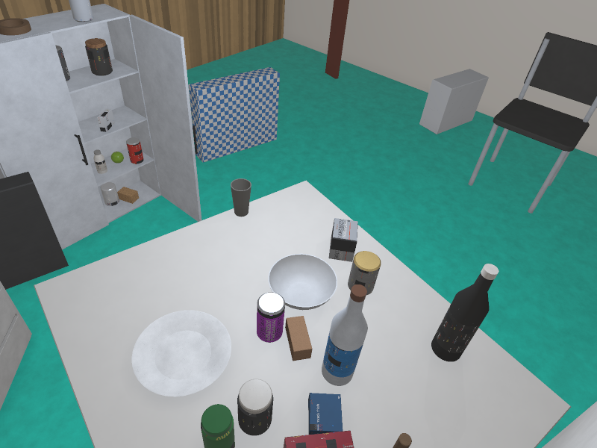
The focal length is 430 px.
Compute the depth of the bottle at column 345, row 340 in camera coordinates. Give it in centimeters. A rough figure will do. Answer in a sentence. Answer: Along the camera's viewing axis, the bottle at column 345, row 340 is 86 centimeters out.
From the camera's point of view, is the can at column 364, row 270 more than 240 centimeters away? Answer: No.
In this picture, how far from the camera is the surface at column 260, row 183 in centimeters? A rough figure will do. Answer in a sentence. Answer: The surface at column 260, row 183 is at a depth of 256 centimeters.
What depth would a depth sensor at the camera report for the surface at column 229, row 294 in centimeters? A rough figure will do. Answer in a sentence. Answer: In camera coordinates, the surface at column 229, row 294 has a depth of 116 centimeters.
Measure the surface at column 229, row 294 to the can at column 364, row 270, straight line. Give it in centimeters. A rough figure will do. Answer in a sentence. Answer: Taking depth into account, the surface at column 229, row 294 and the can at column 364, row 270 are 37 centimeters apart.
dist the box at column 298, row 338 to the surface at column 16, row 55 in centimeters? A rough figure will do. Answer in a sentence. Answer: The distance separating the box at column 298, row 338 and the surface at column 16, row 55 is roughly 141 centimeters.
